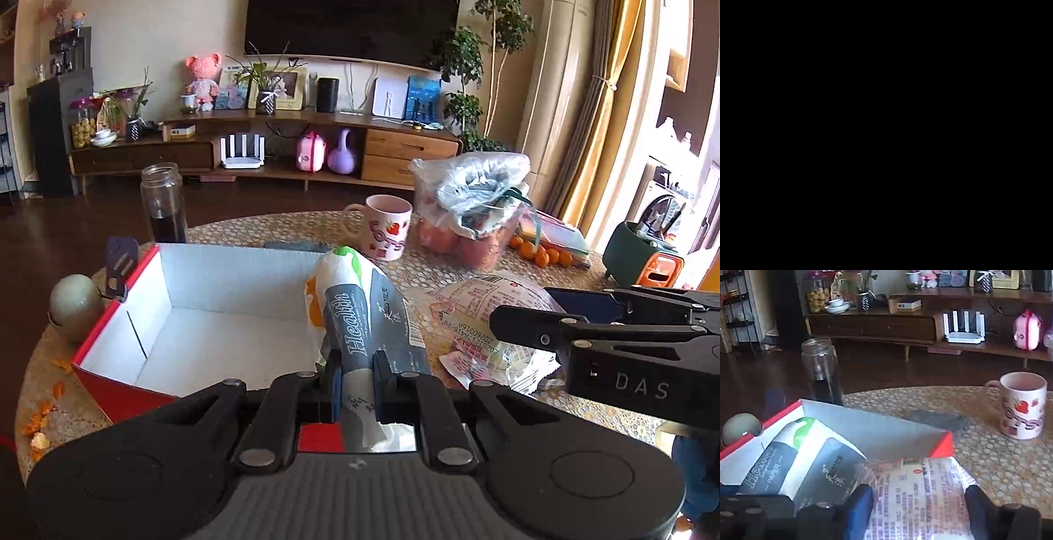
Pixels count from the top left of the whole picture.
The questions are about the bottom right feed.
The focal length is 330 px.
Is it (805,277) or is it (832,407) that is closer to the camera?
(832,407)

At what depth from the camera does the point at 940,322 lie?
77.29 inches

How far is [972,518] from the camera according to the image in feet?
0.369

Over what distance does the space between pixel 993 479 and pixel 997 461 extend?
42 millimetres

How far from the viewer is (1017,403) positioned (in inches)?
19.38

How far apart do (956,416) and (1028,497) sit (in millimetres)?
228

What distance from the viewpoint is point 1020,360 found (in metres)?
1.948

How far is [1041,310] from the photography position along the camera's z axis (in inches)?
64.75

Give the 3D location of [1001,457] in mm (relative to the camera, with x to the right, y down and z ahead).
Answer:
(181, 83, 489)

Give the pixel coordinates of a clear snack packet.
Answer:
(918, 496)

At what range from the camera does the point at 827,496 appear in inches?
8.36

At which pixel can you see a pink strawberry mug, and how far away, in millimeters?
(1021, 405), 490 millimeters

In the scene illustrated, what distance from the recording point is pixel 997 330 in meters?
1.985

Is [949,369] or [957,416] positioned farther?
[949,369]

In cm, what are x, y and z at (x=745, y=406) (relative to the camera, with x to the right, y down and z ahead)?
(-95.5, 0.6, 206.1)

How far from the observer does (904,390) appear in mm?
757

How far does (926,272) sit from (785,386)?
1.241 meters

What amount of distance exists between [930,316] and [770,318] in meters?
1.774

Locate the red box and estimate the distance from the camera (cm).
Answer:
(947, 442), 37.6 cm

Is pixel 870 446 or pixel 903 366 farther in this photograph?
pixel 903 366
